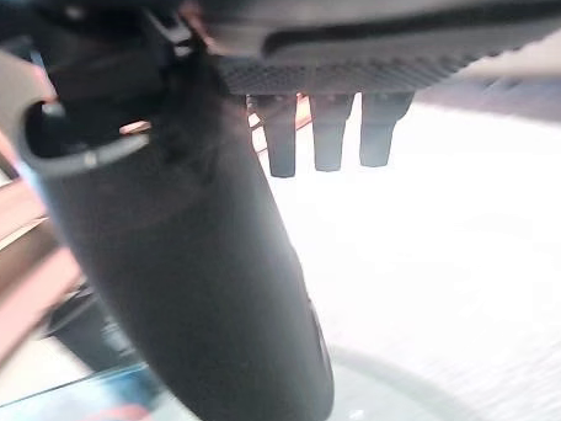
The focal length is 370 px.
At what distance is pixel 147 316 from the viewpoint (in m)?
0.070

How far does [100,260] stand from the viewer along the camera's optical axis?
0.062 meters

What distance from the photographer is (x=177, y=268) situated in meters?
0.065

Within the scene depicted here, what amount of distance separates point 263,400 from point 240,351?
0.019 metres

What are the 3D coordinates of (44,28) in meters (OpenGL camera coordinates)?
(-0.032, 0.024, -0.050)

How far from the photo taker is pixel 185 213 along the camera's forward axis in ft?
0.198

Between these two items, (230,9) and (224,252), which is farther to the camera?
(224,252)

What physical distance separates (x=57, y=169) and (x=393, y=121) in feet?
0.291

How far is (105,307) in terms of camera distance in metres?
0.068

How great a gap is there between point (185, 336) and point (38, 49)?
5.4cm

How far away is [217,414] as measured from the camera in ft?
0.294

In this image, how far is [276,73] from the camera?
0.213 ft

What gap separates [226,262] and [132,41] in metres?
0.038

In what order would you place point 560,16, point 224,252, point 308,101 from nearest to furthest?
point 560,16
point 224,252
point 308,101

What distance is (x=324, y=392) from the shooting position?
0.107 meters

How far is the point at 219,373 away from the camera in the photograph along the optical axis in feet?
0.271

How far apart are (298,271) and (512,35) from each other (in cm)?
6.0

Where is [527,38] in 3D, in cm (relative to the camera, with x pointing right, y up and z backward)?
(3.4, 2.4, -4.9)

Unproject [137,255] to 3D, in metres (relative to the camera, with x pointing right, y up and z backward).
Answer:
(-0.024, -0.007, -0.063)

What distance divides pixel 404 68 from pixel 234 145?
0.104 ft

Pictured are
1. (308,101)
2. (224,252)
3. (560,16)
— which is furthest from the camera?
(308,101)

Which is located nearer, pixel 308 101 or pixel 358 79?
pixel 358 79
